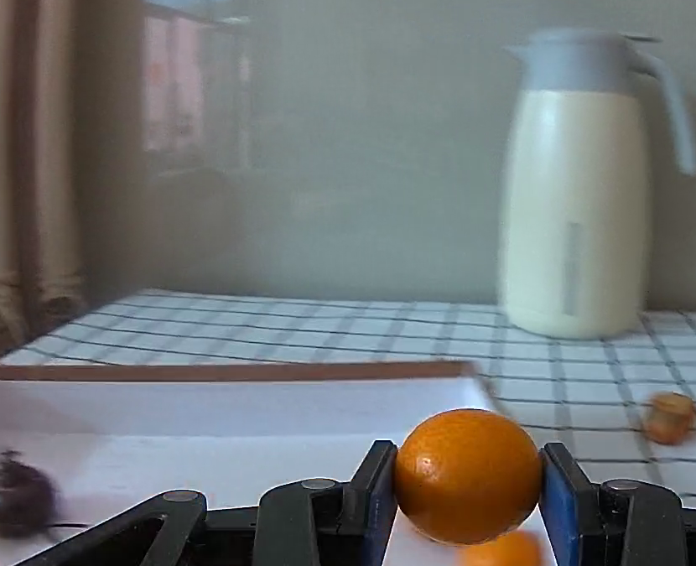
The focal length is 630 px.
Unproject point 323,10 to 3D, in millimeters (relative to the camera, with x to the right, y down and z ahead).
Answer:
(-36, -289, 626)

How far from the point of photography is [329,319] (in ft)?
1.94

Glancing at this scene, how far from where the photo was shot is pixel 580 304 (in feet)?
1.61

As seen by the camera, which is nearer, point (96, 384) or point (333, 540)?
point (333, 540)

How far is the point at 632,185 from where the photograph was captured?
1.575 ft

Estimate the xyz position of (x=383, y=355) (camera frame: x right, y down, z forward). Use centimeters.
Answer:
(2.8, 5.7, 49.4)

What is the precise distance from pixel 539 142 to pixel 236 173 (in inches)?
13.52

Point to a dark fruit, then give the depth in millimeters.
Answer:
[15, 493], 253 millimeters

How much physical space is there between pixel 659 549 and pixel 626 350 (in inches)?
17.56

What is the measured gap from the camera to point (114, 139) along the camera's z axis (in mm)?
722

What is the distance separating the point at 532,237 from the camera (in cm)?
50.4

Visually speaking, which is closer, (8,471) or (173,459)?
(8,471)

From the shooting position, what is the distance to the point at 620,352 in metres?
0.47

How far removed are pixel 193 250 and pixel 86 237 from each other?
163 mm

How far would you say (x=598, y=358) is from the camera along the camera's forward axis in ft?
1.52

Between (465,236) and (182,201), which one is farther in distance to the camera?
(182,201)

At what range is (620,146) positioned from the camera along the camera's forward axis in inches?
18.54

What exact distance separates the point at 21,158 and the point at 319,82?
0.36 meters
